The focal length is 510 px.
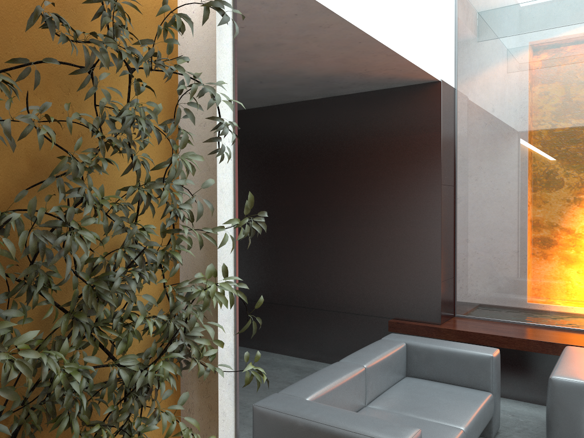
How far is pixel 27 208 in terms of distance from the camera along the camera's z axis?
185 centimetres

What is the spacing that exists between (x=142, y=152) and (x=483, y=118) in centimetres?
399

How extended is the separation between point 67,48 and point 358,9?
2161mm

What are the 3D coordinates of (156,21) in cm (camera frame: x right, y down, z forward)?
(-63, -92, 234)

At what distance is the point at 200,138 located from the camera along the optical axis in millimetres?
2381

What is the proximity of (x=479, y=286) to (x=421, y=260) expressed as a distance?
2.35 ft

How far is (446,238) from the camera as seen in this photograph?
16.8ft

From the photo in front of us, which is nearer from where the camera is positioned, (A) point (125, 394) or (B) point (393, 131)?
(A) point (125, 394)

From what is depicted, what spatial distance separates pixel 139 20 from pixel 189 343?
1.43m

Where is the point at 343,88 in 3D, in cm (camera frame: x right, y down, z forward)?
(53, -135, 523)

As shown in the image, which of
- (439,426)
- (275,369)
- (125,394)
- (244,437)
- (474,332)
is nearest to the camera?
(125,394)

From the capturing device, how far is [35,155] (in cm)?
188

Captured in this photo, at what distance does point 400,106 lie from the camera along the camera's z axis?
5177 mm

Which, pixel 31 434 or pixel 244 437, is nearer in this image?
pixel 31 434

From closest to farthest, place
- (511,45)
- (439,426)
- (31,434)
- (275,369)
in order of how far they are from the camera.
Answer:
(31,434)
(439,426)
(511,45)
(275,369)

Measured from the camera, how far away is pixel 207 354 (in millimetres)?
2126

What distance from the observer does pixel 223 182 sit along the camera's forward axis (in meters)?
2.37

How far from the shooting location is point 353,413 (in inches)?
106

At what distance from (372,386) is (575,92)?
3.34m

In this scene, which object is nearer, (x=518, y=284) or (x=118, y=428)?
(x=118, y=428)

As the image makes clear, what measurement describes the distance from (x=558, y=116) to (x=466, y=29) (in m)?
1.30

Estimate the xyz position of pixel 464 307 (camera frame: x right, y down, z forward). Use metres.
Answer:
(1.82, 0.93, 5.32)

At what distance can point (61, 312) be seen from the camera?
6.45ft
